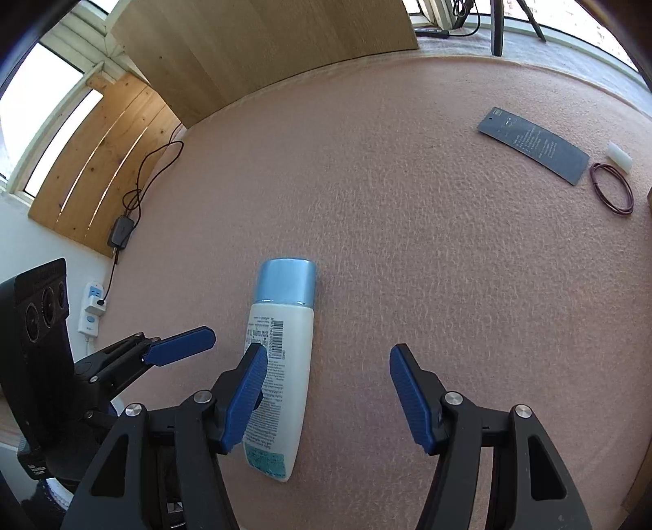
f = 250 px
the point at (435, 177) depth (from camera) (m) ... 0.154
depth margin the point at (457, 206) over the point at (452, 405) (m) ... 0.073
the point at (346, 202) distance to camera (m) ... 0.180
